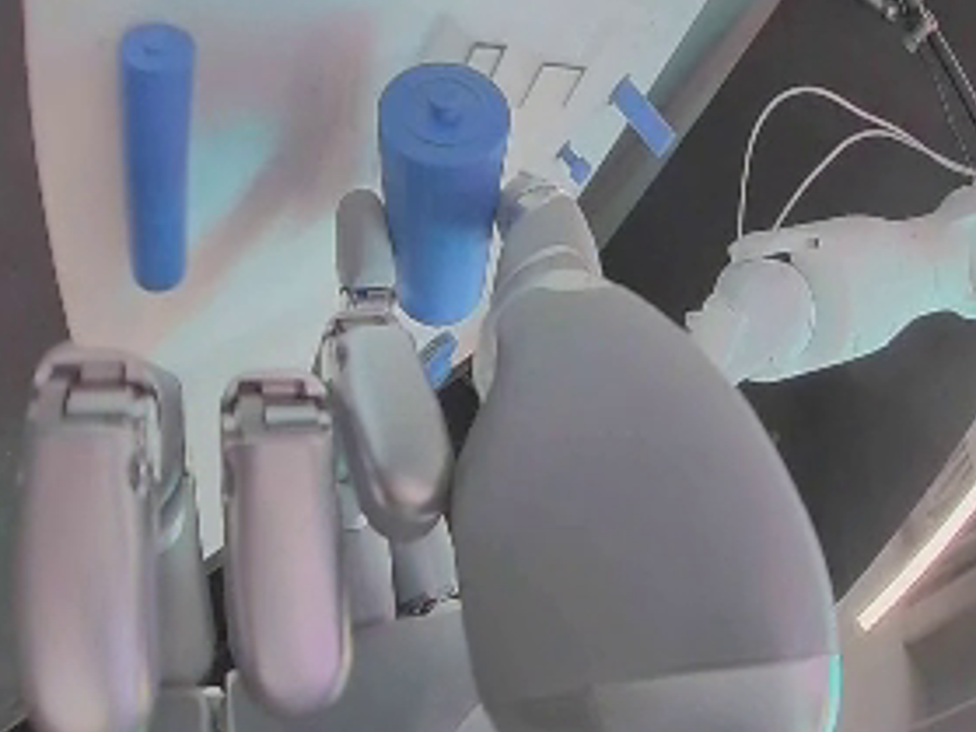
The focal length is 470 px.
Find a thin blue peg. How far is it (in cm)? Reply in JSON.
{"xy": [159, 155], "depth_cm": 7.6}
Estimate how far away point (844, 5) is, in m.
0.494
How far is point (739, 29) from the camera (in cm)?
45.3
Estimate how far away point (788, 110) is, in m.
0.570
